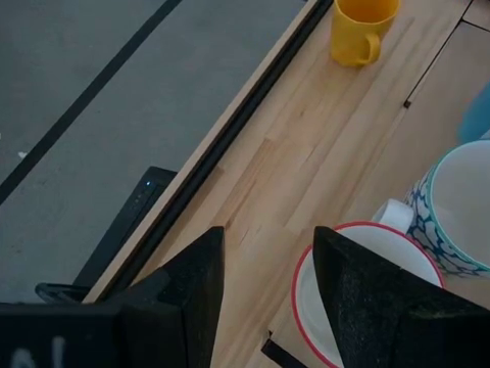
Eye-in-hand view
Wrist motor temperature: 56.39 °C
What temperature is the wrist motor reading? 56.39 °C
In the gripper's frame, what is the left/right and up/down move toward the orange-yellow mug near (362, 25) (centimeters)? 14.3 cm right, 10.8 cm up
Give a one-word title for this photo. Mugs
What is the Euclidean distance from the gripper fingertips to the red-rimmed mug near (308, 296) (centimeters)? 9.1 cm
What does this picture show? A robot gripper is above a wooden table with several mugs on it, and a grey floor is visible beyond the table's edge.
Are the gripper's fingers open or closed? The gripper's fingers are open.
